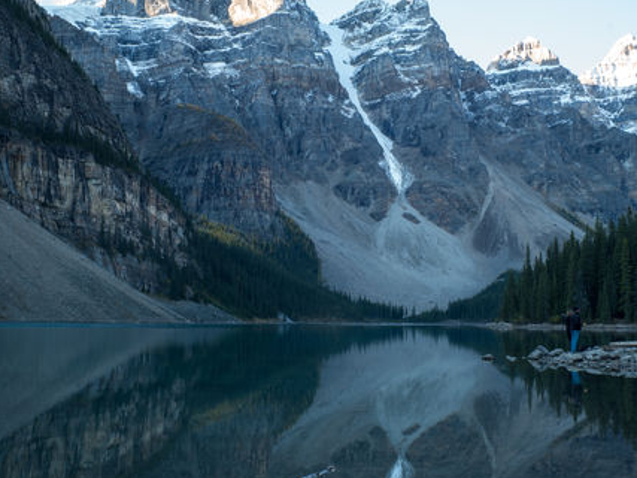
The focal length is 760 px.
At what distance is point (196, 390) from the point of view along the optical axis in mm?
25964

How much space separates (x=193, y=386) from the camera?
90.0ft

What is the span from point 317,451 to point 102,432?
4.84 m

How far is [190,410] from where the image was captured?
2109cm

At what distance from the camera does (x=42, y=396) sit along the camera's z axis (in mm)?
22634

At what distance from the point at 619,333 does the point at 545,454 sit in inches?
2345

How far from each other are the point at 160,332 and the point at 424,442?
6682 cm

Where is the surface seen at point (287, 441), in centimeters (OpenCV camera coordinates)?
(-69, 449, 1704)

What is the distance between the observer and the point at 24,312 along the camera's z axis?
265 feet

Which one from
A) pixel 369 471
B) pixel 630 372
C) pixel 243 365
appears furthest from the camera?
pixel 243 365

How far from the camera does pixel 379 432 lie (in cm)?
1859

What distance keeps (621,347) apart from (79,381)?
28217 millimetres

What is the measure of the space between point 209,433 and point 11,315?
67.3 meters

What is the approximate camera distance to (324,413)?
70.6 ft

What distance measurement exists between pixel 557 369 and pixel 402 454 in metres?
21.0

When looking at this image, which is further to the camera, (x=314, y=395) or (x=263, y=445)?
(x=314, y=395)

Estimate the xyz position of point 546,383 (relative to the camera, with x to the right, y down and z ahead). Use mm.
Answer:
(8645, 5446, 28589)

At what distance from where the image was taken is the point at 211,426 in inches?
727

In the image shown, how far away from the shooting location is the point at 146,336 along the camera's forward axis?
222ft

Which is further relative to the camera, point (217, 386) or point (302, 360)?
point (302, 360)

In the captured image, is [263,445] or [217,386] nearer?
[263,445]

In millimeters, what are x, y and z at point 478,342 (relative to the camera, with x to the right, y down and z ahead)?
(14587, 9455, 69056)

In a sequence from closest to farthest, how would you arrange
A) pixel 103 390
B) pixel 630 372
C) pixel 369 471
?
pixel 369 471 < pixel 103 390 < pixel 630 372
